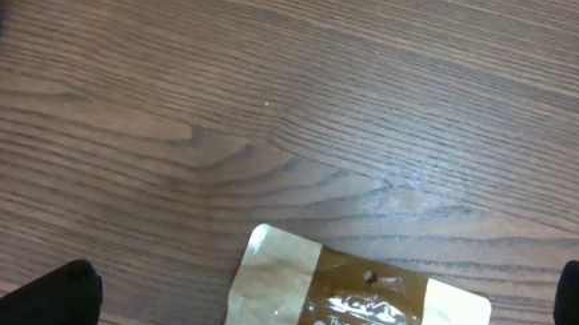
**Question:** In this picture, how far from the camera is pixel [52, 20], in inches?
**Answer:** 11.5 in

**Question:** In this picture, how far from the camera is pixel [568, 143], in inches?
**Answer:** 10.9 in

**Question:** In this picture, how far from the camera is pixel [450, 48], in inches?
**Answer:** 11.1 in

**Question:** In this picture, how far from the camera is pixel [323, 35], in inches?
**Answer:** 11.3 in

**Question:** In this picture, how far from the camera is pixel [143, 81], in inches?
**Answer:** 11.3 in

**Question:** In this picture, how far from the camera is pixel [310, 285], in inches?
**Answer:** 10.3 in

